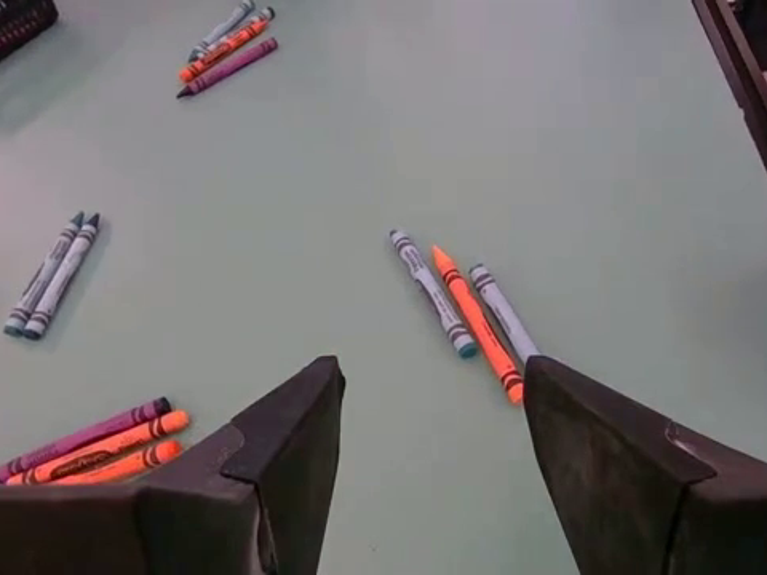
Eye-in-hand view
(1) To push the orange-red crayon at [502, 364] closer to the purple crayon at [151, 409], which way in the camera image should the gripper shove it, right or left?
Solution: Left
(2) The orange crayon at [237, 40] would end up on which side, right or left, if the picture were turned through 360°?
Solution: Left
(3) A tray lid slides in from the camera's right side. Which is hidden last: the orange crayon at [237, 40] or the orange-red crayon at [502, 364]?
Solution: The orange crayon
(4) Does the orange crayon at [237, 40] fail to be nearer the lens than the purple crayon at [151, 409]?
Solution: Yes
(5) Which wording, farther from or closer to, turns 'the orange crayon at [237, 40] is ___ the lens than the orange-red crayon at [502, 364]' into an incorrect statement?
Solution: Closer to
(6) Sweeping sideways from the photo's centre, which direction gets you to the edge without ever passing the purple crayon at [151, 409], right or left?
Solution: Right
